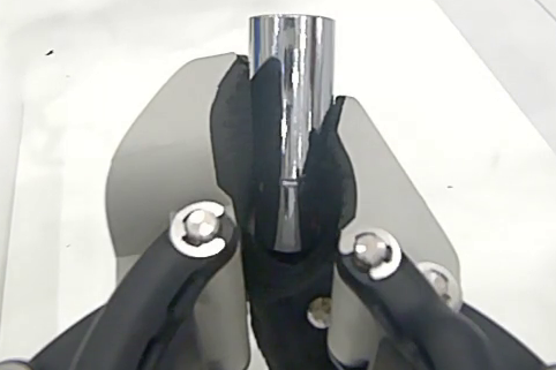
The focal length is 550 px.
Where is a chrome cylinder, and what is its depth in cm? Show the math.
Pixel: (291, 50)
Endpoints: (291, 15), (291, 251)
Apparent size = 251 - 15 = 236 px
True size ≈ 5.1 cm
Depth = focal length · true size / apparent size = 550 · 5.1 / 236 = 11.9 cm
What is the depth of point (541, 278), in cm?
32.1
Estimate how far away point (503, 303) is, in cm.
31.1
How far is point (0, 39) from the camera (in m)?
0.516
